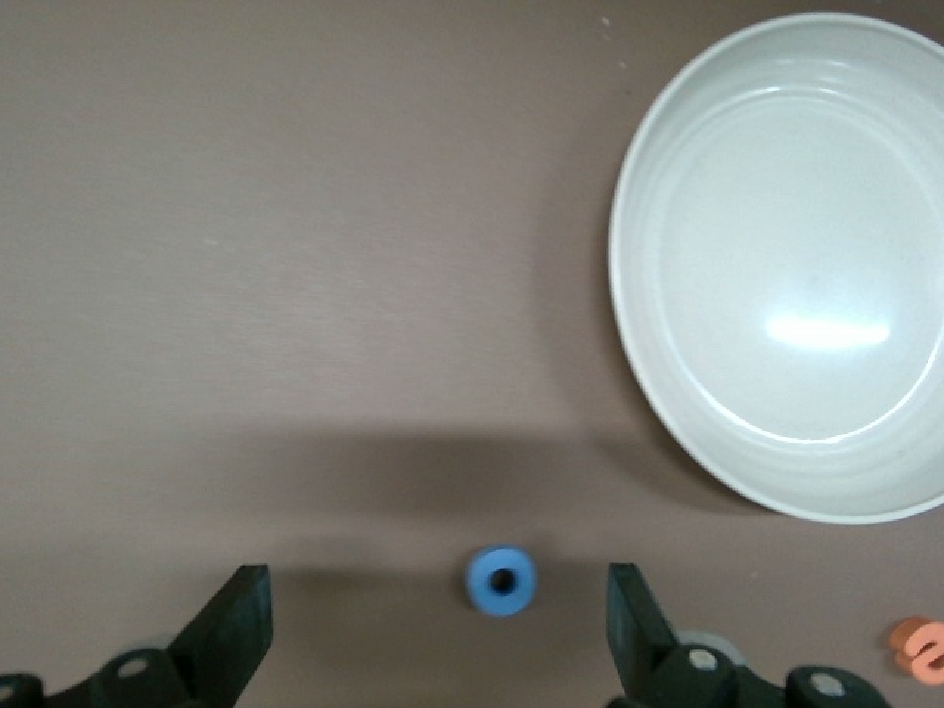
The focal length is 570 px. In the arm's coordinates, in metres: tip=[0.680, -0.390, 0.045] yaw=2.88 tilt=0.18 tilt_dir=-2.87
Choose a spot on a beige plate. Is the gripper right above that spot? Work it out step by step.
Beige plate: at (782, 266)
Going straight down, the gripper lands at: (428, 524)
Offset right in the image ≈ 0.152 m
Offset up in the image ≈ 0.099 m
Image right, in the arm's axes = (cos(yaw), sin(yaw)) = (cos(2.88), sin(2.88)) = (-0.966, 0.259)
Image up, in the arm's axes = (-sin(yaw), cos(yaw)) = (-0.259, -0.966)
Move = offset right · image right + offset up · image up = 0.152 · (-0.966, 0.259) + 0.099 · (-0.259, -0.966) = (-0.172, -0.056) m
New position = tip + move = (0.680, -0.390) + (-0.172, -0.056) = (0.508, -0.446) m
Length of the move = √((-0.172)² + (-0.056)²) = 0.181 m
Lined up (within 0.02 m)? 0.181 ≥ 0.02, so no
